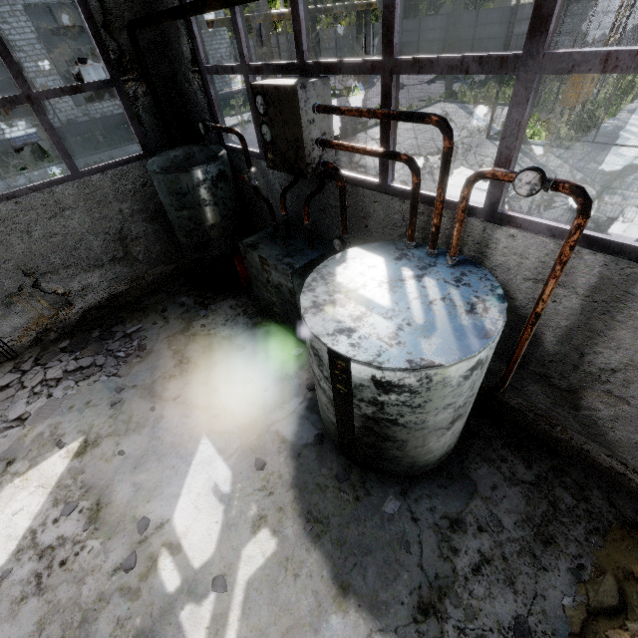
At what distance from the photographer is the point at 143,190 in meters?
6.57

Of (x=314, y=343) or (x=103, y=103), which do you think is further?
(x=103, y=103)

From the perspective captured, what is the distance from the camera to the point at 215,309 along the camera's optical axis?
6793mm

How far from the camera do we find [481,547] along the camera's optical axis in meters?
3.37

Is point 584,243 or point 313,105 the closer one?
point 584,243

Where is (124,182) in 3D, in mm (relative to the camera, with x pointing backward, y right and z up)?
(-6289, -3842, 2683)

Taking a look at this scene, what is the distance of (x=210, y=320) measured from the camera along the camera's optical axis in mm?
6547

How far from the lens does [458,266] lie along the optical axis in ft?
11.2

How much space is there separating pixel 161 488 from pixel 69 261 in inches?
192

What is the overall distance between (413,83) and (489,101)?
10.9m

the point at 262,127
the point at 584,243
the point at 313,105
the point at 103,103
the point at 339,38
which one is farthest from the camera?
the point at 339,38

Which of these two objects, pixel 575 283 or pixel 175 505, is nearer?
pixel 575 283

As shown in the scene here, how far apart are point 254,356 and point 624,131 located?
16.8 m

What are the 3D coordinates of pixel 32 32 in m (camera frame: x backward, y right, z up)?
(-19.50, -17.52, 17.52)

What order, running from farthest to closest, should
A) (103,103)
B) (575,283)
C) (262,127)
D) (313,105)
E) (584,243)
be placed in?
(103,103), (262,127), (313,105), (575,283), (584,243)

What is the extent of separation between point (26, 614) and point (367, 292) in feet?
16.1

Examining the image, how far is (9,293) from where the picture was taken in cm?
586

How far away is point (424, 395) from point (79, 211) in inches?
270

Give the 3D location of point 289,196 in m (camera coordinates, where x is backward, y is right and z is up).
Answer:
(-5.43, -0.50, 2.08)

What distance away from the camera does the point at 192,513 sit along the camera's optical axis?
390cm

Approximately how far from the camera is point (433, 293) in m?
3.15

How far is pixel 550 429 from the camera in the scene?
393cm

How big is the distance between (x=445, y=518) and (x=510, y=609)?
2.81 ft
